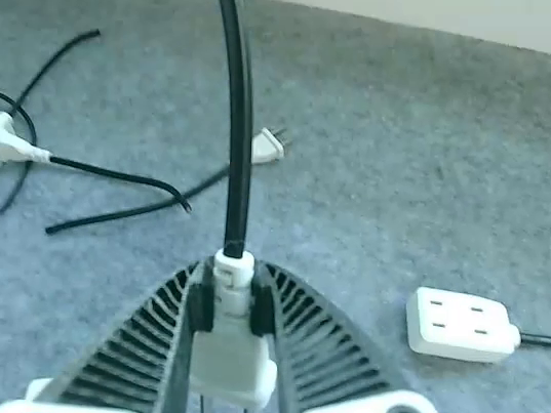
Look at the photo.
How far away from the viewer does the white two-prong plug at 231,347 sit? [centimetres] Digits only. 12.7
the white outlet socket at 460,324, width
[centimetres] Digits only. 3.3
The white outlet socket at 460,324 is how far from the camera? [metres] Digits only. 0.235
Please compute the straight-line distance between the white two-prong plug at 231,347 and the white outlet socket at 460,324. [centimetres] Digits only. 15.5
